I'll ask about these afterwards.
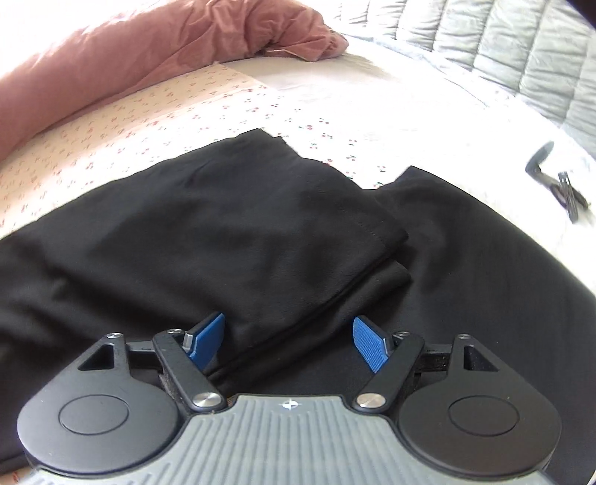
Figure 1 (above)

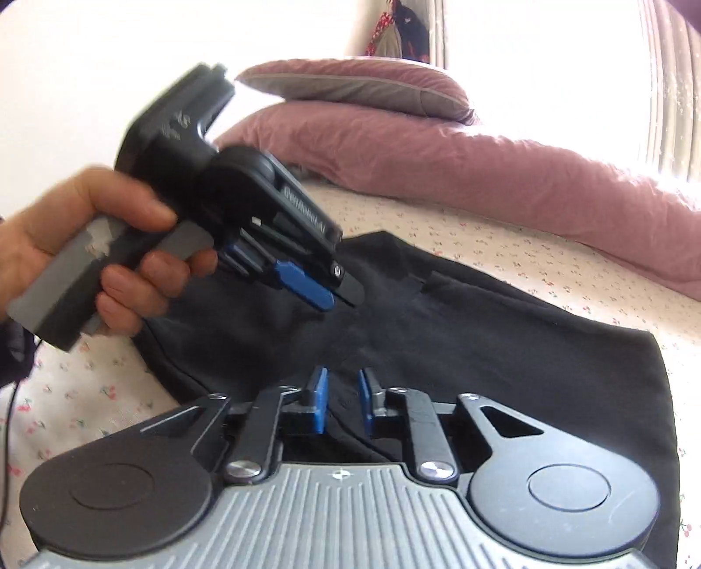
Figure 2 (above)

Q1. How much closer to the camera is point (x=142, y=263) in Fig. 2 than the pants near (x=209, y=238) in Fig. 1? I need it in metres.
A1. 0.030 m

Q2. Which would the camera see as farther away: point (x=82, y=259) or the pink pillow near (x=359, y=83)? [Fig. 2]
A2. The pink pillow near (x=359, y=83)

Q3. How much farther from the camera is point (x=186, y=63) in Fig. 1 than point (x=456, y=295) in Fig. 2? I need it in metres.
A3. 0.137 m

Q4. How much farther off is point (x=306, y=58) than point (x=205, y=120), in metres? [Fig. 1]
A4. Approximately 0.180 m

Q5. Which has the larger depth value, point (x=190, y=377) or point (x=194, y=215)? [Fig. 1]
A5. Point (x=194, y=215)

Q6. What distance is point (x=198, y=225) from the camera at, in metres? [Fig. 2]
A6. Approximately 0.166 m

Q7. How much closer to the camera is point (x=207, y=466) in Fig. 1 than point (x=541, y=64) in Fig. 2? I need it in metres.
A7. 1.422 m

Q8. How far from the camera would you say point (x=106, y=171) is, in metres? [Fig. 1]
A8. Approximately 0.247 m

